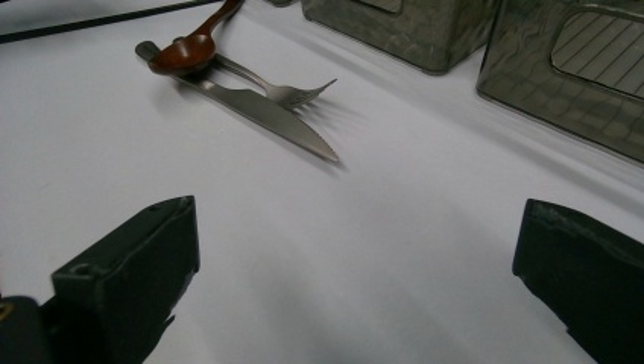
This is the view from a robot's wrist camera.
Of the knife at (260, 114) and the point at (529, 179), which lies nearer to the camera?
The point at (529, 179).
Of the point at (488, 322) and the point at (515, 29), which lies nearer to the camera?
The point at (488, 322).
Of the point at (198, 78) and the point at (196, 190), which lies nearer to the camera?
The point at (196, 190).
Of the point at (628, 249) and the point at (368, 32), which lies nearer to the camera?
The point at (628, 249).
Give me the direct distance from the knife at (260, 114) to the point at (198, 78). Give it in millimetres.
About 77 mm.
